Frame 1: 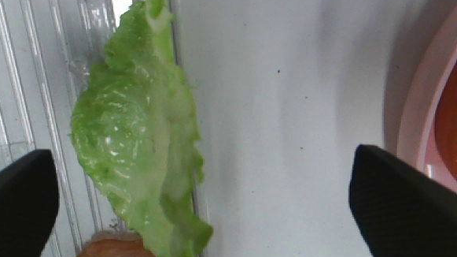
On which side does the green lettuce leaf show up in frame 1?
Left
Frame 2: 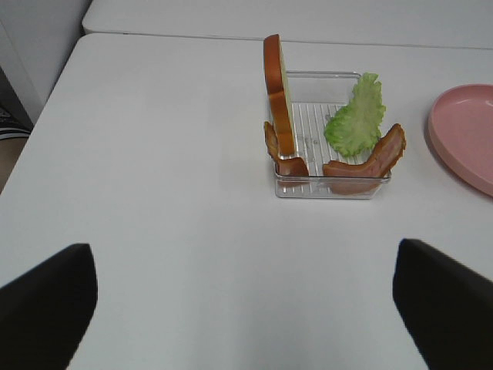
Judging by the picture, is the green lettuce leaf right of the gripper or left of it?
Right
